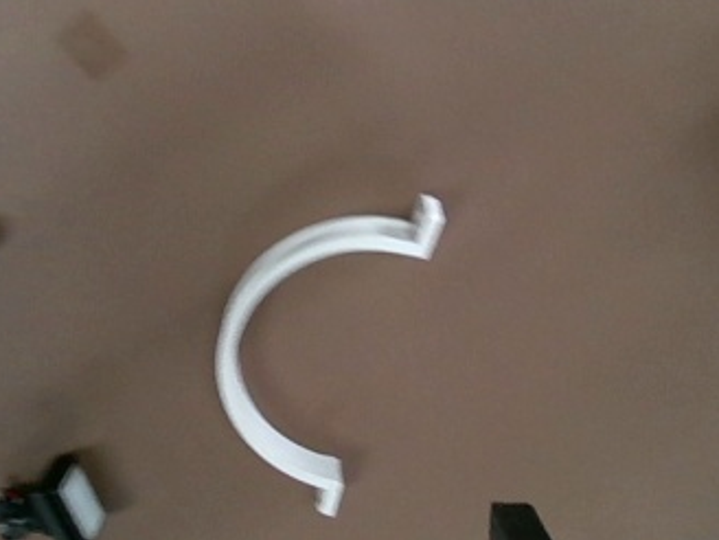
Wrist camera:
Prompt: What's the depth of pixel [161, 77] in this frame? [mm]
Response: 418

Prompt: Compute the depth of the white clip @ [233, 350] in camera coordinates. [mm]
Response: 473

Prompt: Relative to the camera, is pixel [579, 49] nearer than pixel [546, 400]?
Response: Yes.

